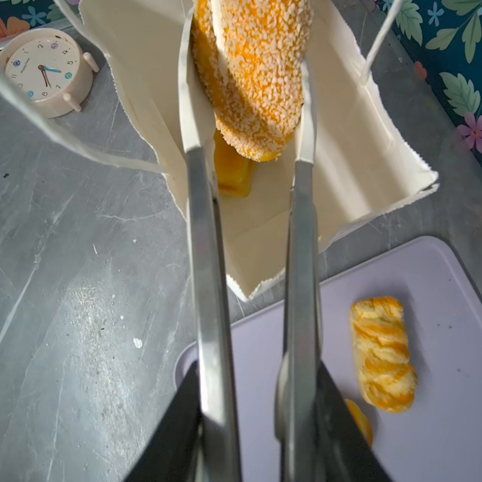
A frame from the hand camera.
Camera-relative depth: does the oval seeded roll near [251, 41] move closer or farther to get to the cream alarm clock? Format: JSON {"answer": "farther"}
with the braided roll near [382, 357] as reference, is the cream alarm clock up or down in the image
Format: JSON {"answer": "up"}
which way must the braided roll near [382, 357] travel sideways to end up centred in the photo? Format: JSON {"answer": "left"}
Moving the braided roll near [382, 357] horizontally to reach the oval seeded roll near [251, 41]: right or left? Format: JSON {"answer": "left"}
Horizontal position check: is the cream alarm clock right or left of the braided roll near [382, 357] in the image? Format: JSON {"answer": "left"}
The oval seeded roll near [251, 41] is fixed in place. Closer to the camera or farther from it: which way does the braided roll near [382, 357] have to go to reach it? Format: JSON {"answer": "closer"}
